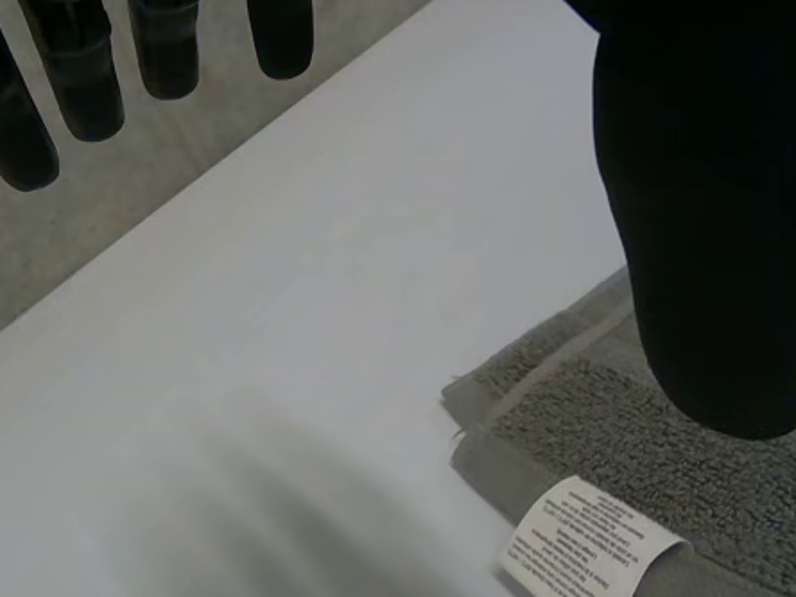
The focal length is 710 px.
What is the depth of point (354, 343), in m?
0.367
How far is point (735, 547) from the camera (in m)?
0.204
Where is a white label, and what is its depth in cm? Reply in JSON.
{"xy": [583, 549], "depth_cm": 22.3}
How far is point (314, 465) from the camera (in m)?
0.312
